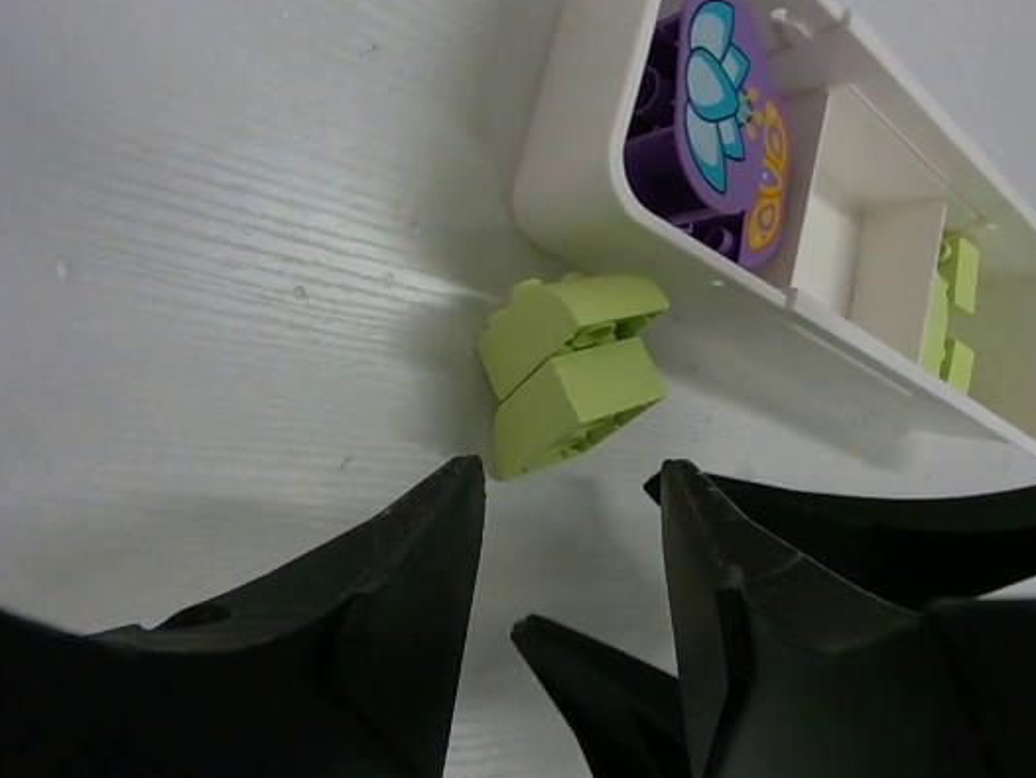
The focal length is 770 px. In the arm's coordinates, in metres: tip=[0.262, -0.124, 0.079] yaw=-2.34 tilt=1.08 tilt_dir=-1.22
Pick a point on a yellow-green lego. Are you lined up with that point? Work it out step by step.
Yellow-green lego: pixel (580, 312)
Spot straight below the gripper: (409, 457)
Error right in the image ≈ 0.022 m
Error up in the image ≈ 0.036 m
Image right, in the arm's axes = (cos(yaw), sin(yaw)) = (cos(-2.34), sin(-2.34)) = (-0.696, -0.718)
Image up, in the arm's axes = (-sin(yaw), cos(yaw)) = (0.718, -0.696)
Move = error right × image right + error up × image up = 0.022 × (-0.696, -0.718) + 0.036 × (0.718, -0.696) = (0.011, -0.041) m
Target = tip + move = (0.262, -0.124) + (0.011, -0.041) = (0.273, -0.165) m
Length of the move = √(0.011² + (-0.041)²) = 0.042 m
Lined up (within 0.02 m)? 0.042 ≥ 0.02, so no
